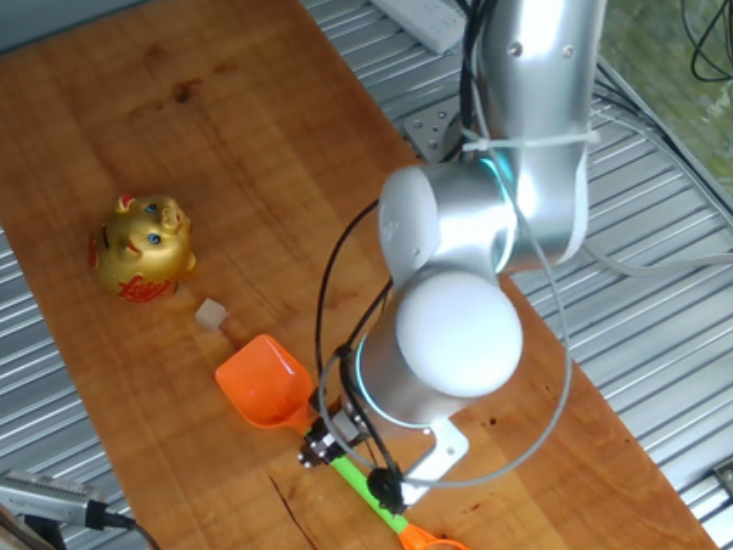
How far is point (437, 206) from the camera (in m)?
0.62
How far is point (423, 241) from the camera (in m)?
0.60
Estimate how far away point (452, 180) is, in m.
0.64
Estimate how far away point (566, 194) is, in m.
0.65
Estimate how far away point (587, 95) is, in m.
0.62
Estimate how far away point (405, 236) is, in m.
0.62
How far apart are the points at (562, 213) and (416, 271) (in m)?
0.15
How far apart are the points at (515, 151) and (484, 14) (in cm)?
10.6
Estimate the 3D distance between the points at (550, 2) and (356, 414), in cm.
36.9
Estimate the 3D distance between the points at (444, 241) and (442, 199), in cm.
4.1
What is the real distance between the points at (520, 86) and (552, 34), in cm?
4.3
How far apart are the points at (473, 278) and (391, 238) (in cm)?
11.5
